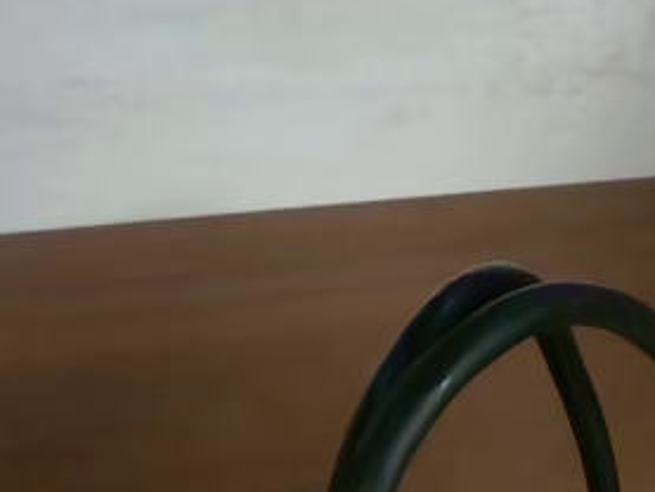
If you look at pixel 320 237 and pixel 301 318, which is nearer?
pixel 301 318

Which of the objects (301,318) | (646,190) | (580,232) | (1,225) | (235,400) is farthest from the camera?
(646,190)

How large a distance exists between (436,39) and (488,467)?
34.4cm

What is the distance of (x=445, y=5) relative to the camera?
0.617 m

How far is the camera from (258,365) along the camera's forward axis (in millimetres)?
596

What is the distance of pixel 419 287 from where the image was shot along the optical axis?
0.667 metres

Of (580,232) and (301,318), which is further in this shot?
(580,232)

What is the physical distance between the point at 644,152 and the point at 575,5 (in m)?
0.209

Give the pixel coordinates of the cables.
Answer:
(358,486)

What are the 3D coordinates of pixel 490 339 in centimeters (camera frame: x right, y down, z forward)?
(1.9, 1.1, 8.8)

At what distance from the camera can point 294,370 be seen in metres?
0.594

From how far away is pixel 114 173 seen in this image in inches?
26.03

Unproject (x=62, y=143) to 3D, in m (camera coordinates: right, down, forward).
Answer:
(-0.213, -0.083, 0.631)

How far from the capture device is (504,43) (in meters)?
0.654

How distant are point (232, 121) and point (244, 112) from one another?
0.014m

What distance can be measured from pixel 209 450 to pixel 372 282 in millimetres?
209

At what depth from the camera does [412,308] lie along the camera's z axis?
2.124 ft

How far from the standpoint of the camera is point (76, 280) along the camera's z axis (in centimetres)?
64.9
